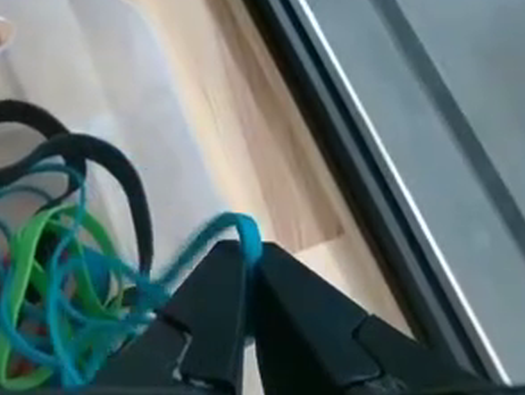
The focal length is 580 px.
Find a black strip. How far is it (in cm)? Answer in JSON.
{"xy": [336, 124], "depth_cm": 29.5}
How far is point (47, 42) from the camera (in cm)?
27.7
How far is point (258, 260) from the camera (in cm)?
9.7
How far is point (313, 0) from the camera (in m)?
1.628
